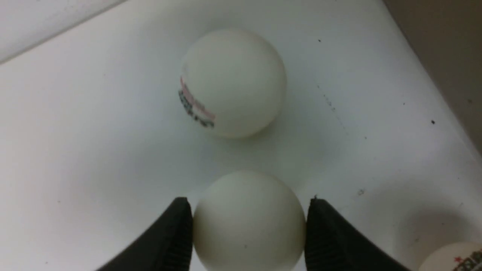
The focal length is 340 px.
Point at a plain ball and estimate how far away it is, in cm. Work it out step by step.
Pixel: (250, 224)
Edge pixels: (193, 220), (305, 220)
Size in the image = 305 − 193 = 112 px
Physical size ≈ 3.7 cm
Distance = focal length × physical size ÷ size in the image = 340 × 3.7 ÷ 112 = 11.2 cm
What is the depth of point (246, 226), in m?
0.104
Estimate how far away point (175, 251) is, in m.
0.093
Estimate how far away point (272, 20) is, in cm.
15.7
